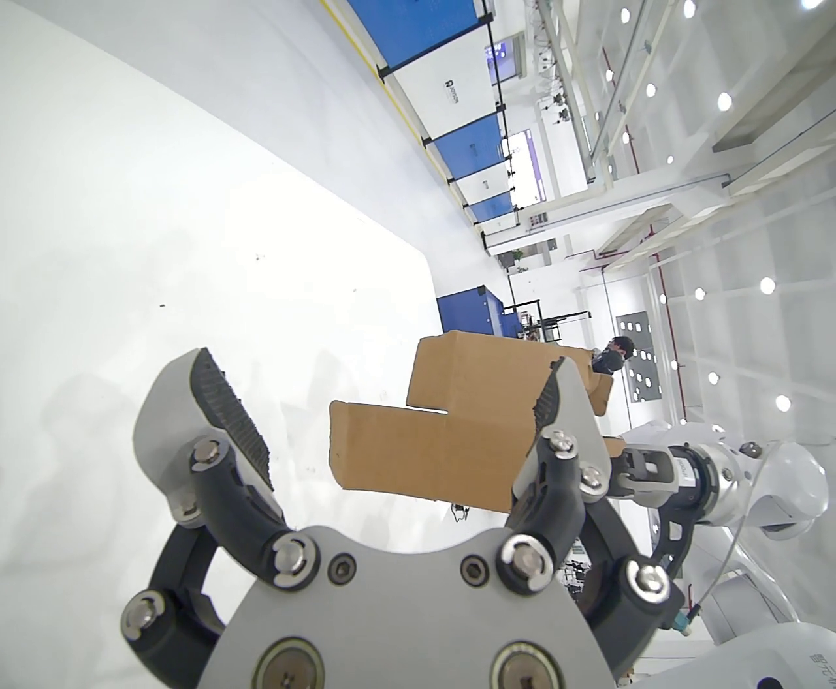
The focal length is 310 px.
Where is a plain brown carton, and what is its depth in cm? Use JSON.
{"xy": [466, 455], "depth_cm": 25.1}
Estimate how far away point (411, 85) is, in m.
3.31
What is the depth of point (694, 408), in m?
6.27
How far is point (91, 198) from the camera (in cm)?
18.0
